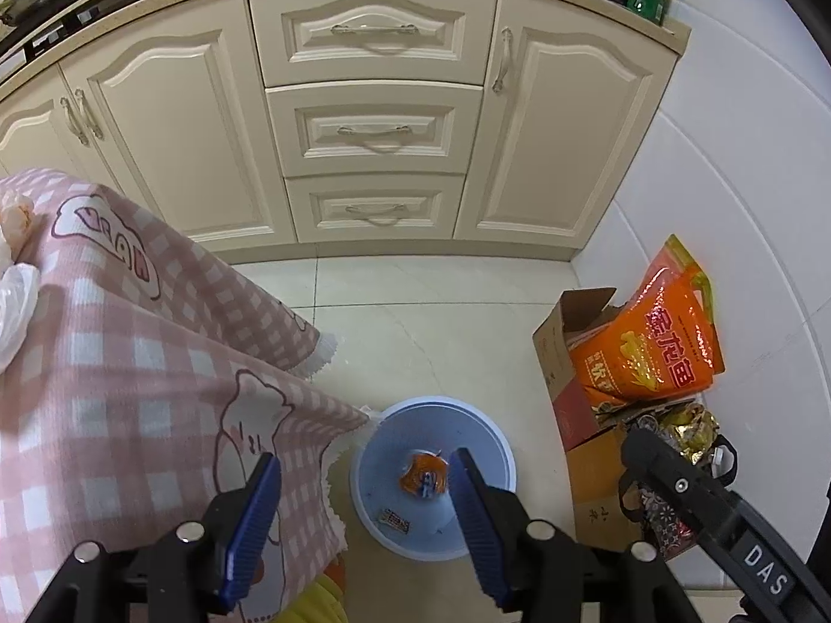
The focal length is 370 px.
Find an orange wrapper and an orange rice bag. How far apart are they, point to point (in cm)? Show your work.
Orange wrapper: at (422, 474), depth ≈ 71.2 cm
Orange rice bag: at (654, 336), depth ≈ 55.5 cm
Offset across the image ≈ 52.4 cm
Depth offset = 71.2 - 55.5 = 15.7 cm
Total distance = sqrt(offset across the image^2 + depth offset^2) = sqrt(52.4^2 + 15.7^2) = 54.7 cm
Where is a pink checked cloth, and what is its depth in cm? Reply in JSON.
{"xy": [119, 385], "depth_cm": 10.1}
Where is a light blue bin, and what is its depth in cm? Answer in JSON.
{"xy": [480, 428], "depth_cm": 55.2}
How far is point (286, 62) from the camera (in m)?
0.471
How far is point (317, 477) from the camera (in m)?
0.277
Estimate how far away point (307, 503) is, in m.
0.227
